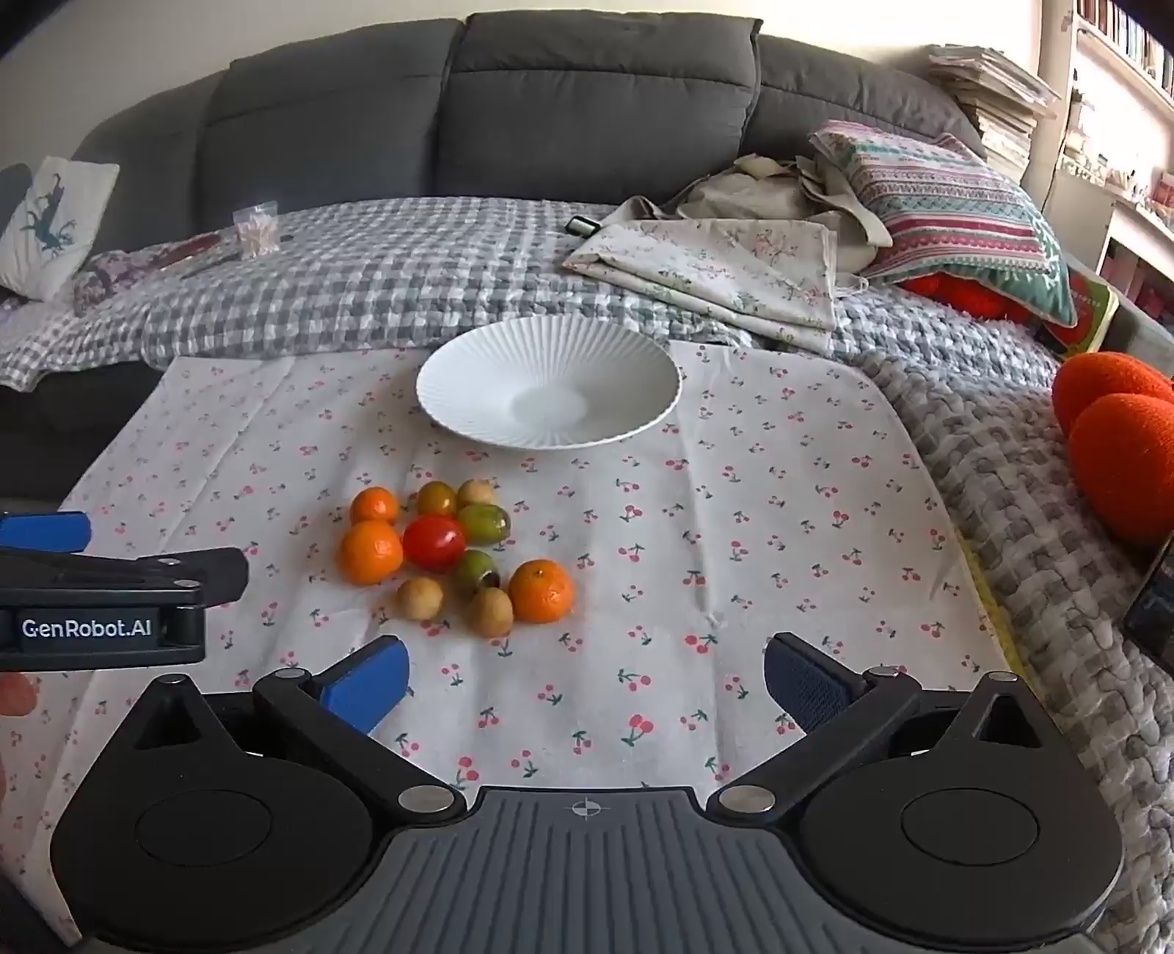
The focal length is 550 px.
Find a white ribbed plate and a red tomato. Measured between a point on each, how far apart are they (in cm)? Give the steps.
White ribbed plate: at (536, 382), depth ~ 49.1 cm
Red tomato: at (434, 541), depth ~ 32.7 cm
Offset across the image ~ 14.3 cm
Depth offset = 49.1 - 32.7 = 16.4 cm
Total distance = sqrt(offset across the image**2 + depth offset**2) = sqrt(14.3**2 + 16.4**2) = 21.8 cm
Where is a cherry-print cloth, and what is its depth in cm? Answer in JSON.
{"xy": [780, 501], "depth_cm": 39.1}
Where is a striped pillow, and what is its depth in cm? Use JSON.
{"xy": [947, 210], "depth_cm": 53.6}
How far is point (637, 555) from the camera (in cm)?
35.2
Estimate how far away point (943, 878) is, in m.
0.04
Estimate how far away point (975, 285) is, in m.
0.59
